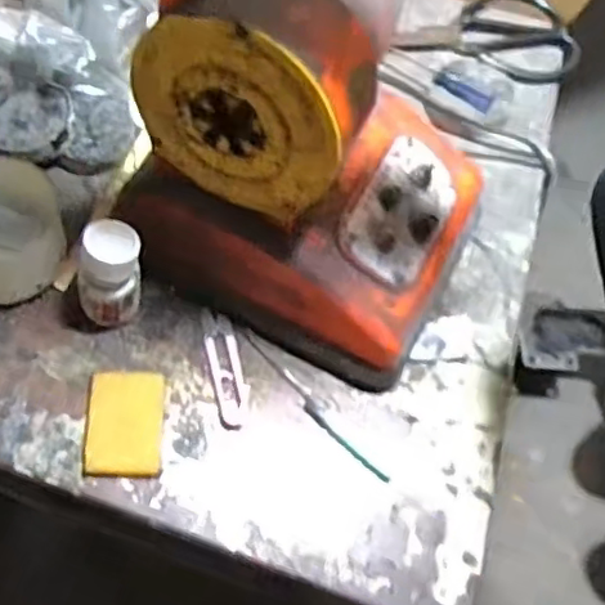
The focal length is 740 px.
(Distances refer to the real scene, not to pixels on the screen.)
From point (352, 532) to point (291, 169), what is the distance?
23.7cm

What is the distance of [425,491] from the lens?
1.680 ft

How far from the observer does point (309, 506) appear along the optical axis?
0.494 meters

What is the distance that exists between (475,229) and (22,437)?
15.06 inches

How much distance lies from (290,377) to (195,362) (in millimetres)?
69

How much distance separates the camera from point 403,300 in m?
0.511

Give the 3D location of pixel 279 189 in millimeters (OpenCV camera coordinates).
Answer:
(-16, -67, 439)

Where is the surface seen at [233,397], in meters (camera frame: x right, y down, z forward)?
(-0.051, 0.066, 0.518)

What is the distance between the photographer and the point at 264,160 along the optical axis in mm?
428

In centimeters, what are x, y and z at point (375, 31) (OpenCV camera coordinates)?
(3.9, -15.9, 44.5)

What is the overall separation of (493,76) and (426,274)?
0.246 meters

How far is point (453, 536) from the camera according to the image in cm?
50.1

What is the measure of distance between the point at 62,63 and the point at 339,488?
1.249ft

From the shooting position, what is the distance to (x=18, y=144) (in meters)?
0.557

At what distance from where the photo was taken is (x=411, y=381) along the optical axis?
548 millimetres

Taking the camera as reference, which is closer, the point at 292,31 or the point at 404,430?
the point at 292,31

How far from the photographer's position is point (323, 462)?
51.0 cm

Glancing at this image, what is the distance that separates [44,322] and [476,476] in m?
0.319

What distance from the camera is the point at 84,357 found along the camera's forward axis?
51.0 centimetres
